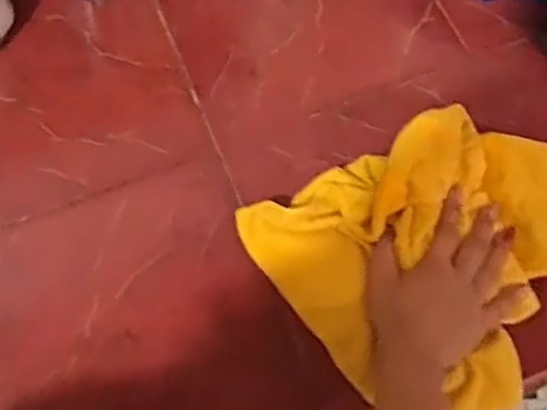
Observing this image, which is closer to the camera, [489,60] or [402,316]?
[402,316]

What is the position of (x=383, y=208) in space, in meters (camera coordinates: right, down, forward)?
(0.099, 0.000, 0.636)

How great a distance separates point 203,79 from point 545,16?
385mm

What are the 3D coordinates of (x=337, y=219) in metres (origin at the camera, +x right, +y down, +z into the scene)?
(0.057, 0.010, 0.644)

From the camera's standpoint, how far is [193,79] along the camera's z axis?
0.683m

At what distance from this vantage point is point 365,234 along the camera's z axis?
644mm

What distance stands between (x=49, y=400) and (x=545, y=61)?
612mm

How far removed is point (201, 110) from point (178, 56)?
2.60 inches

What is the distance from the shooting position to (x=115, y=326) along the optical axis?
615 mm

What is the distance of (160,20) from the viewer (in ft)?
2.284

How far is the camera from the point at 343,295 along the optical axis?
2.051 ft

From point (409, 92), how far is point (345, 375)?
0.956ft

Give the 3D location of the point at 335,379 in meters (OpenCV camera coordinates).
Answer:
(0.051, 0.150, 0.635)

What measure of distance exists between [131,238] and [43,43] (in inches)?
9.24

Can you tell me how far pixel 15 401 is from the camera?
589 mm

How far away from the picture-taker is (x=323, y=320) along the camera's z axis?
0.625m

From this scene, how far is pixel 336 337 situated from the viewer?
0.623 m

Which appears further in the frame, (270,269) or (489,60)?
(489,60)

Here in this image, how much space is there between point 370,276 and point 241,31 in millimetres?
289

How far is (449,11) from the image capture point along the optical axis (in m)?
0.752
